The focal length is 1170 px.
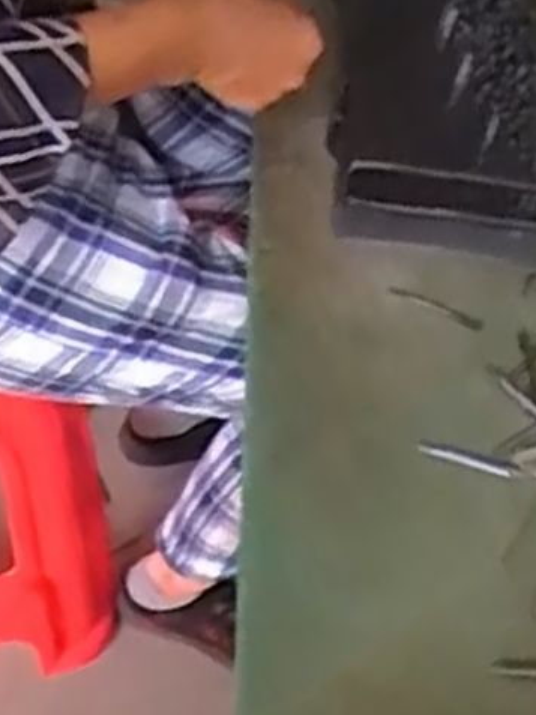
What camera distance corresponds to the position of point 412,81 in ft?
2.646

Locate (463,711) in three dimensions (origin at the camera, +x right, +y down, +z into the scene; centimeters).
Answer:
(9.6, 17.4, 56.1)

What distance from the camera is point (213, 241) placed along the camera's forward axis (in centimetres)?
86.4

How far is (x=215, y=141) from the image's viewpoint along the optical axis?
40.07 inches

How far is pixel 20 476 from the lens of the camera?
100.9 cm

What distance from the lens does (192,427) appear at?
4.400 ft

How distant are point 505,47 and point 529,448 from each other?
11.13 inches

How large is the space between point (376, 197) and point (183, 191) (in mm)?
328

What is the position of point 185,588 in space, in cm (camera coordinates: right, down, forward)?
(-8.2, 22.9, 114.2)

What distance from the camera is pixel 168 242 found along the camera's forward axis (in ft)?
2.751

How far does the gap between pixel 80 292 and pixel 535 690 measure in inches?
16.40

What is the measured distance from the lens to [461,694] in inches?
22.27

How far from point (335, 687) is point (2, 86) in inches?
14.85

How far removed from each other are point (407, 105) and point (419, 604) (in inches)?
13.98

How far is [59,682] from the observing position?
3.745 feet

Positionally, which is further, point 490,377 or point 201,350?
point 201,350

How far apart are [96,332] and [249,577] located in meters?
0.288

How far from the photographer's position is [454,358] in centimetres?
70.8

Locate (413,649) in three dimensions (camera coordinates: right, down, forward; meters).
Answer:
(0.073, 0.147, 0.578)
